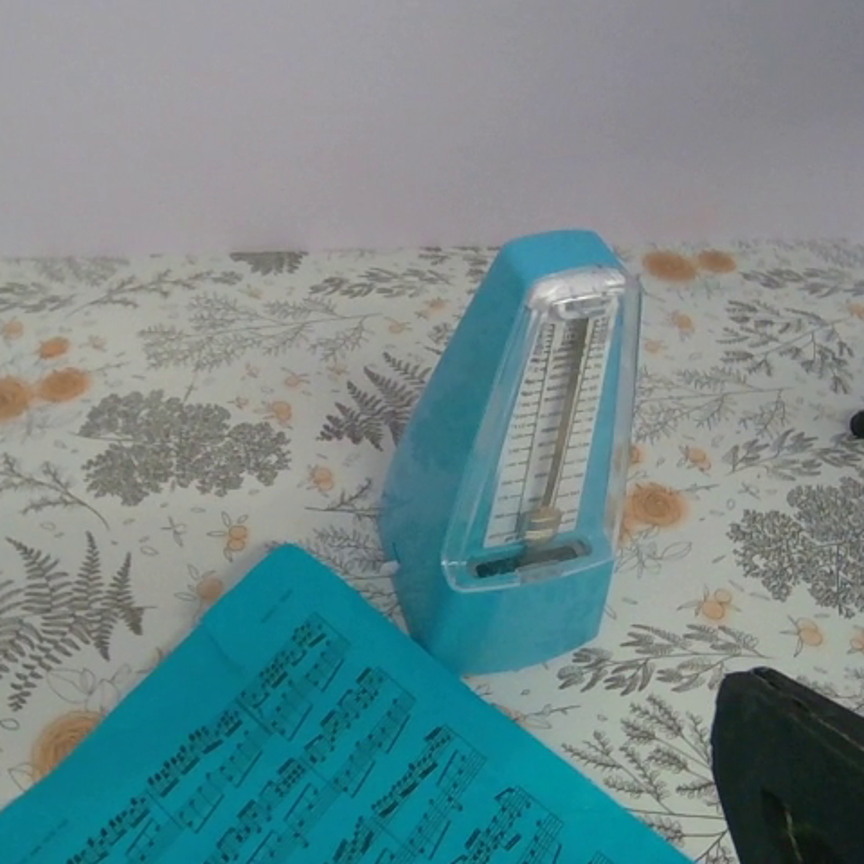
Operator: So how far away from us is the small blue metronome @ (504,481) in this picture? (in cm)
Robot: 31.0 centimeters
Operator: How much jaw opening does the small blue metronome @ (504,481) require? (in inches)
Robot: 3.9 inches
